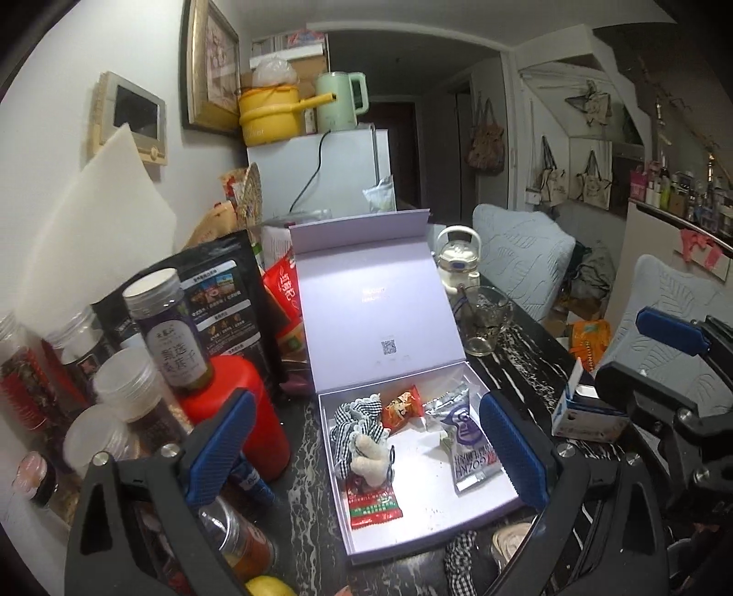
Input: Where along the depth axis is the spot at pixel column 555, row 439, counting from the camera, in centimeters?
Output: 30.1
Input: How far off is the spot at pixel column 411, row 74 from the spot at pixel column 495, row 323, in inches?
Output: 115.8
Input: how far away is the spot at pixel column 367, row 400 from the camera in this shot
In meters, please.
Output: 0.365
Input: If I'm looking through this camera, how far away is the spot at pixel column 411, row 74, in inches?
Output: 82.4
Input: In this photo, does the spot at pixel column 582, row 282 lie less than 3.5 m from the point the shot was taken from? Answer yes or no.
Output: yes
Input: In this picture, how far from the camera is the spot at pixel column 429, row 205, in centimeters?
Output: 362.6
